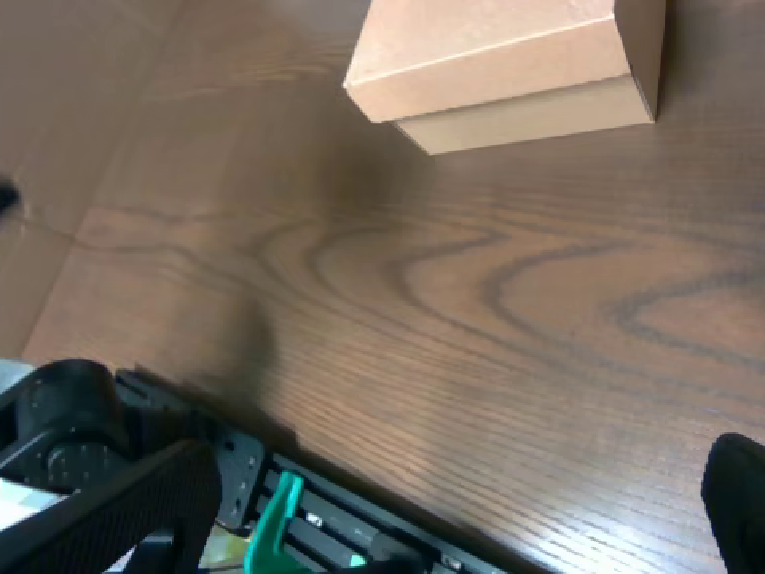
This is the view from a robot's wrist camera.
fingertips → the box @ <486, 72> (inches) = 11.2
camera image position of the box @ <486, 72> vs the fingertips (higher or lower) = higher
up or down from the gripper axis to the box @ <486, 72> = up
